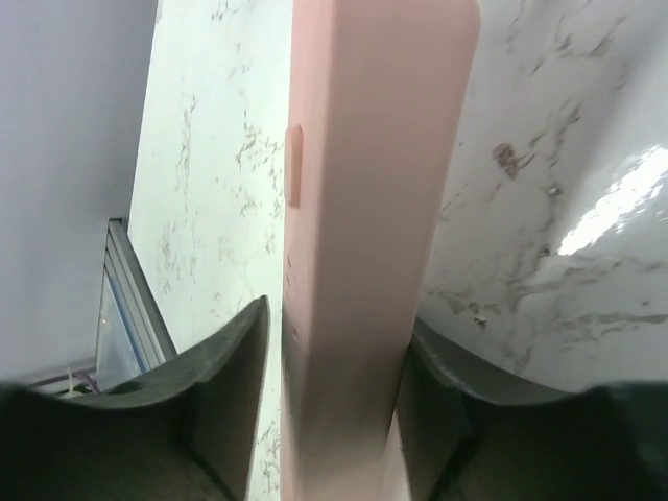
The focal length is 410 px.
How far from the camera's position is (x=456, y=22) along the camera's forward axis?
2.60 inches

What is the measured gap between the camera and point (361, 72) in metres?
0.07

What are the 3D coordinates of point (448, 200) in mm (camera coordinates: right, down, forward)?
(37, -16, 130)

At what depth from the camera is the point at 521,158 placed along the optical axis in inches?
4.38

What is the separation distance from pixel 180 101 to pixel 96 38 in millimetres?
132

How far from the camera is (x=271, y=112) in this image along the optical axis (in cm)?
19.9

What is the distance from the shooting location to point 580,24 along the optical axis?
9.7 centimetres

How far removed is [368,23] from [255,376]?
9.4 cm

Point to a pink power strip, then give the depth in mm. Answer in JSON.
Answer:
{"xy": [365, 209], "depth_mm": 81}

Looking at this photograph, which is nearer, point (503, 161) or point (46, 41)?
point (503, 161)

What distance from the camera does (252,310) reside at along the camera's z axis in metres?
0.13

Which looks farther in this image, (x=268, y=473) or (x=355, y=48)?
(x=268, y=473)

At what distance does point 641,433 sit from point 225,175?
235 millimetres

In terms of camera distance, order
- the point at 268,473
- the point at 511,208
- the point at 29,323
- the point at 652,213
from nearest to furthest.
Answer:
the point at 652,213 < the point at 511,208 < the point at 268,473 < the point at 29,323

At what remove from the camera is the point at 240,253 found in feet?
0.78

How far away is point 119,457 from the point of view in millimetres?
51

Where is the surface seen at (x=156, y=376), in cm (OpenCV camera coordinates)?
(-3.6, 2.5, 8.2)

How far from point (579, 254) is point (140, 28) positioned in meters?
0.39
